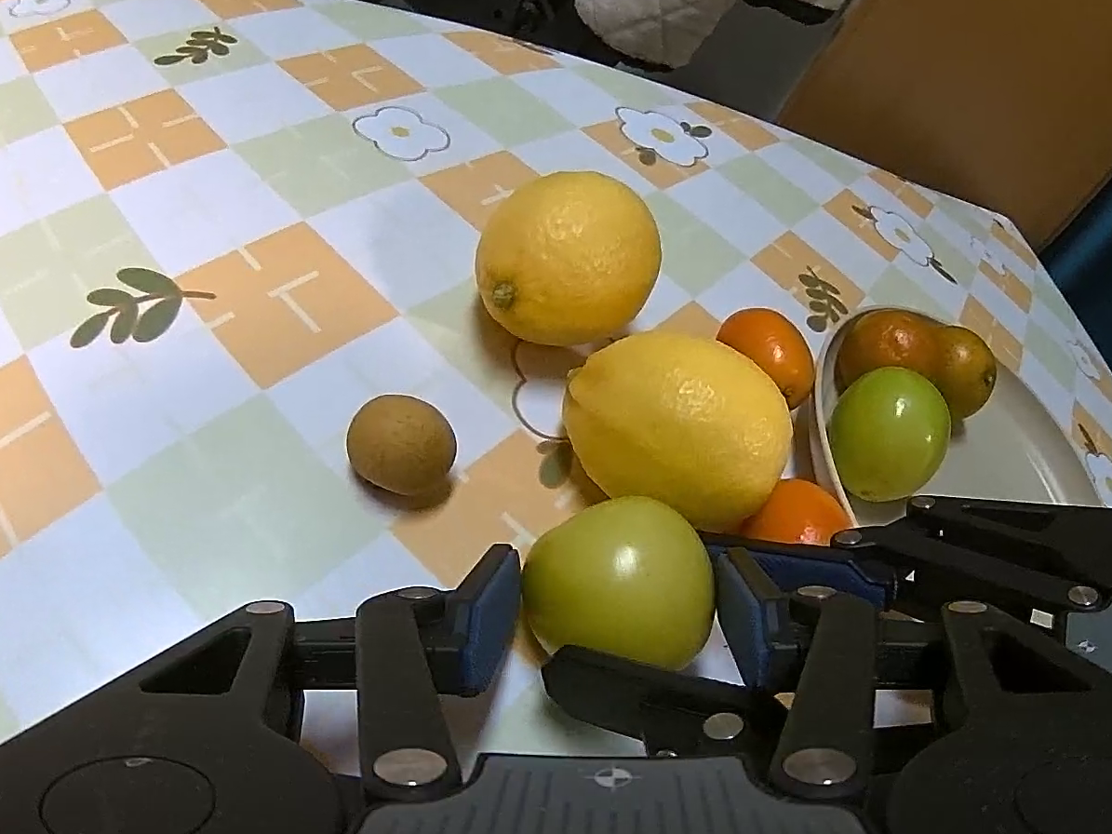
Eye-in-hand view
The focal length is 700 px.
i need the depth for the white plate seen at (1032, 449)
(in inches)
12.5 inches.
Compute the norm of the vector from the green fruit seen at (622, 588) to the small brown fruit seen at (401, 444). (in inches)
2.7 inches.
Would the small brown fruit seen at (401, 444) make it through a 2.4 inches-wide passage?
Yes.
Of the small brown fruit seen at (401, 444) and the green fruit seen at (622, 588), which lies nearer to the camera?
The green fruit.
